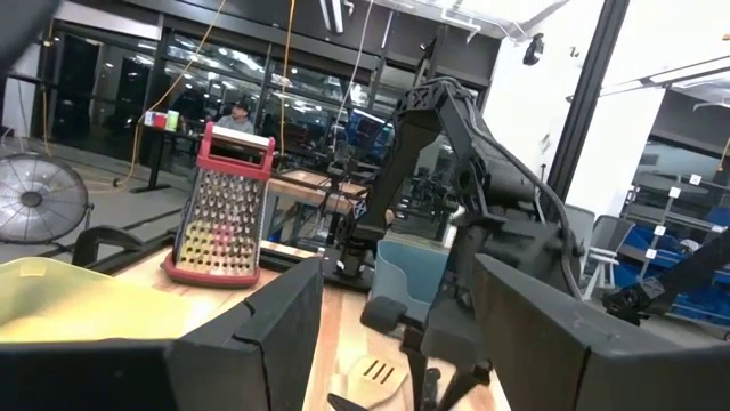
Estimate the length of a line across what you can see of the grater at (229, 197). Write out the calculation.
Actual size ≈ 25.2 cm
Opposite edges: (207, 284), (246, 134)
Size in the image = √((246 − 207)² + (284 − 134)²) = 155 px
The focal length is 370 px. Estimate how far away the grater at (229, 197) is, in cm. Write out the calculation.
Distance from the camera = focal length × actual size ÷ size in the image = 370 × 25.2 ÷ 155 = 60.2 cm
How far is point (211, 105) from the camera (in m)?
4.487
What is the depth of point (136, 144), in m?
4.382
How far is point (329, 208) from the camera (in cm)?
203.2
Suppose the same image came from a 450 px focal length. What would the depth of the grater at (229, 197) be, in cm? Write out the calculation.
Distance from the camera = focal length × actual size ÷ size in the image = 450 × 25.2 ÷ 155 = 73.2 cm
